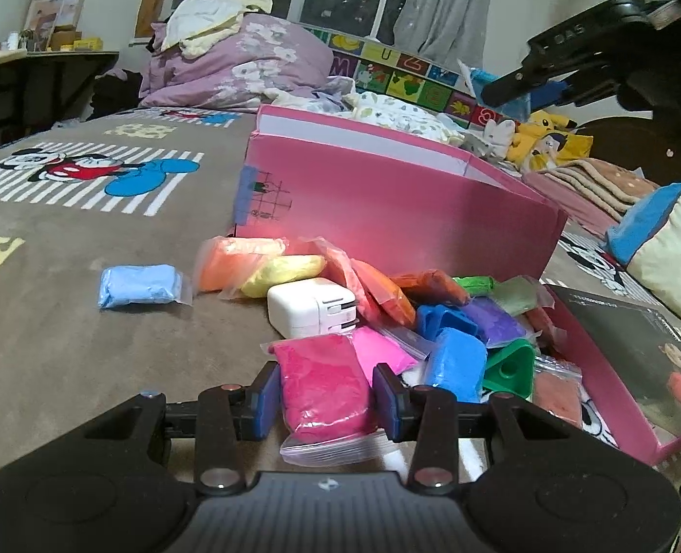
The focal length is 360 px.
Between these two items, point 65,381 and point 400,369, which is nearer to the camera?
point 65,381

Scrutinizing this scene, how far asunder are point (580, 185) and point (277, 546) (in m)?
1.311

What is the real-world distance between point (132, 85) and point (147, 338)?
1519 mm

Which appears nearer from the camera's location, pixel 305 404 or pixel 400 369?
pixel 305 404

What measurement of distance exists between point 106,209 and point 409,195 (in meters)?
0.278

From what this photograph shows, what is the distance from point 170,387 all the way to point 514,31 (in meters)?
2.263

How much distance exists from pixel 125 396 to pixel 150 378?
17 mm

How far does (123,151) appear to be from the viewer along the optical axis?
1.597 ft

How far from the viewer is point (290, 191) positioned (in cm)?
23.1

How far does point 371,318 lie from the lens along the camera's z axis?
0.775 feet

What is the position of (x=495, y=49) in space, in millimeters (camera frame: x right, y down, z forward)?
(866, -1249, 1594)

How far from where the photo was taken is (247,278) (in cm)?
22.4

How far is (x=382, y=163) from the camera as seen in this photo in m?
0.231

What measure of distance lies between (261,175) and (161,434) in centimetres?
17.9

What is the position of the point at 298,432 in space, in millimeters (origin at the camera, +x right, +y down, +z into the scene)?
(-15, 58, 127)

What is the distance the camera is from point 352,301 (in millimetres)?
215

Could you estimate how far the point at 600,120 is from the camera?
1.311 meters

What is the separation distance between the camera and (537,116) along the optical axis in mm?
1626

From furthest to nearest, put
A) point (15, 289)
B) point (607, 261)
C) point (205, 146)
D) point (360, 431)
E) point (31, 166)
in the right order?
point (607, 261)
point (205, 146)
point (31, 166)
point (15, 289)
point (360, 431)

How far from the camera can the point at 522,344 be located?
21.3 cm

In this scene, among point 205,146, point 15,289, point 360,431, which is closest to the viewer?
point 360,431

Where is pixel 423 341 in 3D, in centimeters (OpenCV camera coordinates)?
(5.1, 4.0, 22.0)
